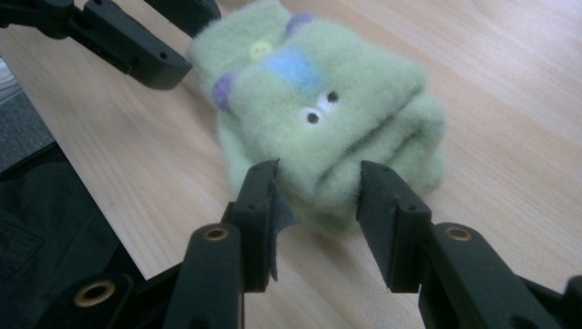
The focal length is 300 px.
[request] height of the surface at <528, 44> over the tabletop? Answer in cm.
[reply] 0.0
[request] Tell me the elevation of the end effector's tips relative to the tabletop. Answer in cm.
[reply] 3.1
